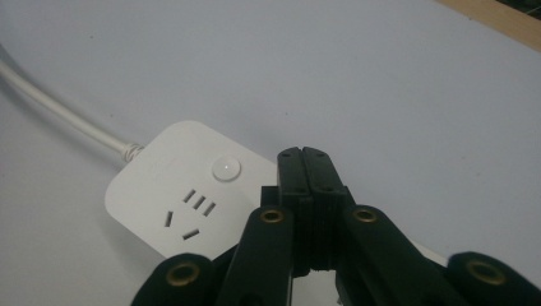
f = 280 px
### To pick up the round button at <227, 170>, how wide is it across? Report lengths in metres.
0.014

